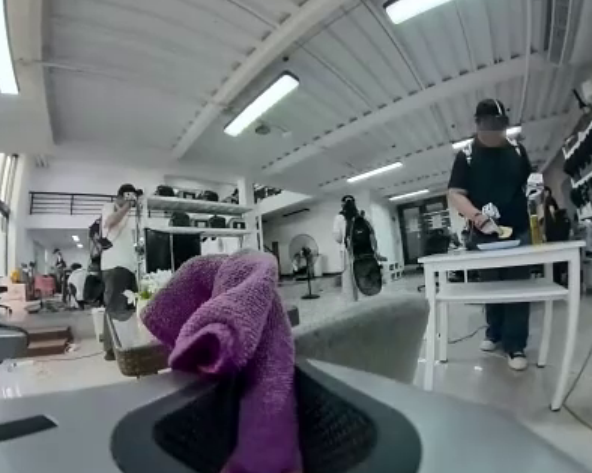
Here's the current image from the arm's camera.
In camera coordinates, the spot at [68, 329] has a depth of 1.995 meters.
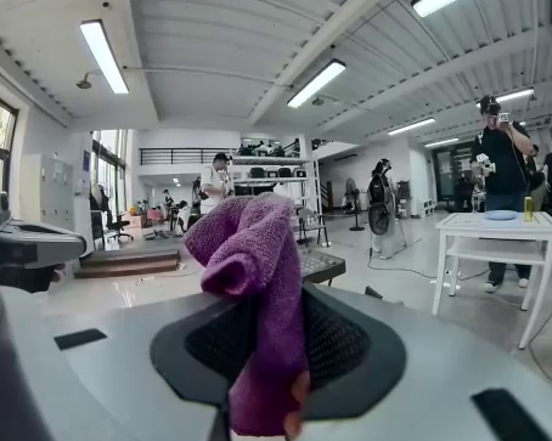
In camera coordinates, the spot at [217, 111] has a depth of 3.276 meters.
